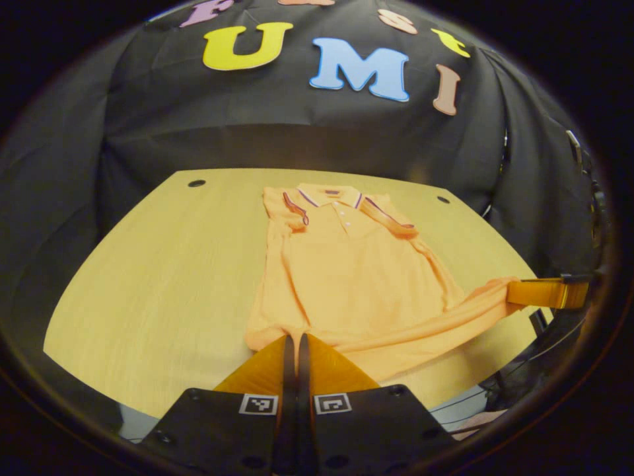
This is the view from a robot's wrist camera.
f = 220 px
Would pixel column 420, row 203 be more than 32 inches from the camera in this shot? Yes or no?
no
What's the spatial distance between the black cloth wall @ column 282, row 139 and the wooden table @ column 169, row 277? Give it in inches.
25.0 inches
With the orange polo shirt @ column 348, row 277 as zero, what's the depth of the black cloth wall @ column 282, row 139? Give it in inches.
13.8 inches
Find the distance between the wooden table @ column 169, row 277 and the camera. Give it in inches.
10.9 inches
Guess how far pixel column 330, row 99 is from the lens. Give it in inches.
23.9 inches
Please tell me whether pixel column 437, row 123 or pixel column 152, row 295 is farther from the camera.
pixel column 437, row 123
